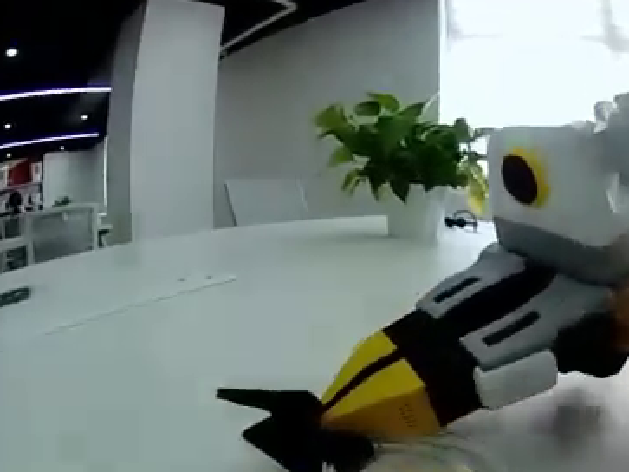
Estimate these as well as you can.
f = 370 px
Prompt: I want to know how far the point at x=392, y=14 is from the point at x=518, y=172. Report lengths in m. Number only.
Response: 2.93

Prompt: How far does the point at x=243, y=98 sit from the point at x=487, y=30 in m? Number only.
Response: 2.49

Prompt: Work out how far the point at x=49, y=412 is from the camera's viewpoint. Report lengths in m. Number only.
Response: 0.15

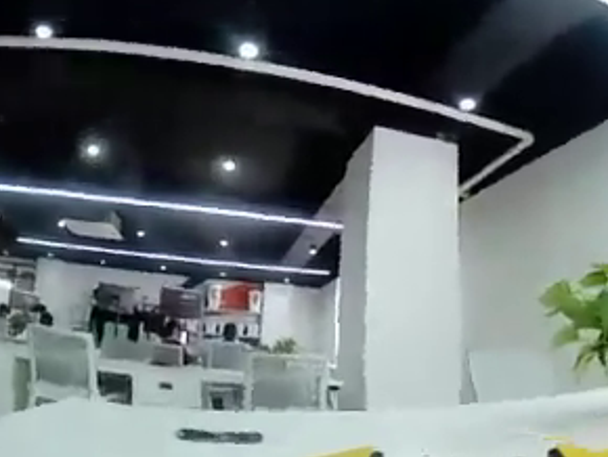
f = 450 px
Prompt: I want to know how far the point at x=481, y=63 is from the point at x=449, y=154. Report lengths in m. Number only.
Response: 0.85

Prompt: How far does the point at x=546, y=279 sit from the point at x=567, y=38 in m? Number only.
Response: 1.80

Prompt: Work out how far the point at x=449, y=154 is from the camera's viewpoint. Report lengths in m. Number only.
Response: 3.26

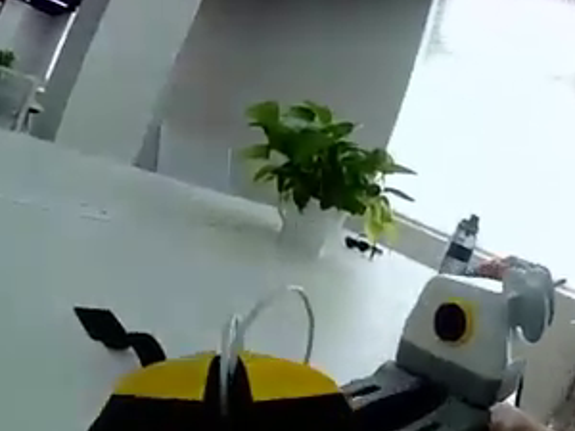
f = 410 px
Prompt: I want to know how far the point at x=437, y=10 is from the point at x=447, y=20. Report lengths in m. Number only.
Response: 0.11

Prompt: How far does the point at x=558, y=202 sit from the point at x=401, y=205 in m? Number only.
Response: 1.02

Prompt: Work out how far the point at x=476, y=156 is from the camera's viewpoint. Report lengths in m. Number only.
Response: 2.25

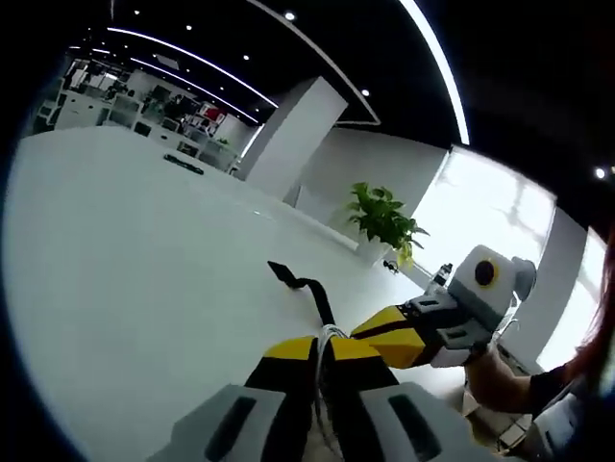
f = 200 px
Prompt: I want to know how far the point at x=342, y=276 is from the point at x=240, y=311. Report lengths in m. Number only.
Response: 0.32

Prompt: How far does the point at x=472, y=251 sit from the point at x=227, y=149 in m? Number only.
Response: 2.24

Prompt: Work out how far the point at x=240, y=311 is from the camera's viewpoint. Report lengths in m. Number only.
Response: 0.15

